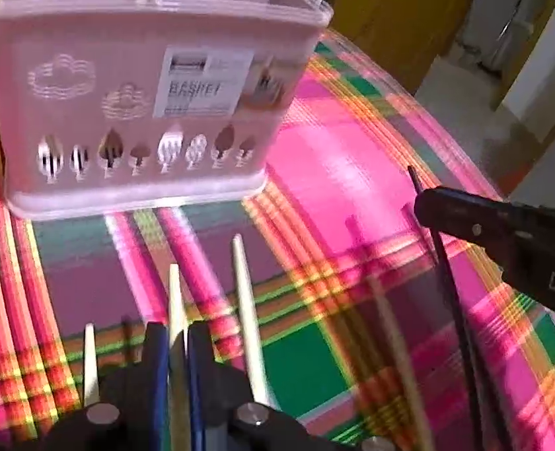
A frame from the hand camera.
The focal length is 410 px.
Estimate how far the spot at pixel (285, 47) lies from the spot at pixel (95, 444) in the physical scene. Answer in a sentence.
The 3D distance between the spot at pixel (95, 444) and the spot at pixel (285, 47) comes to 15.7 cm.
Tell me which of the spot at pixel (296, 244) and the spot at pixel (355, 12) sits nearer to the lens. Answer in a sentence.
Weighing the spot at pixel (296, 244) against the spot at pixel (355, 12) for camera distance, the nearer is the spot at pixel (296, 244).
Need depth of the spot at pixel (493, 416) from the camera. Answer in a sentence.
The spot at pixel (493, 416) lies at roughly 19.8 cm from the camera.
How distant is the spot at pixel (493, 416) from the spot at pixel (296, 244)? Answer in a sentence.
Taking depth into account, the spot at pixel (296, 244) and the spot at pixel (493, 416) are 16.1 cm apart.
is the spot at pixel (237, 418) more distant from the lens than the spot at pixel (28, 380)
No
Please determine how far apart the spot at pixel (28, 380) and the spot at pixel (355, 12) are. Answer in a sentence.
The vector from the spot at pixel (28, 380) to the spot at pixel (355, 12) has a length of 163.1 cm.
How far is the spot at pixel (285, 47) from where the picture was taken? Answer in a sentence.
The camera is separated from the spot at pixel (285, 47) by 16.1 cm.
How far away from the viewer does the spot at pixel (95, 444) sit? Answer in a sentence.
Looking through the camera, the spot at pixel (95, 444) is about 6.5 cm away.
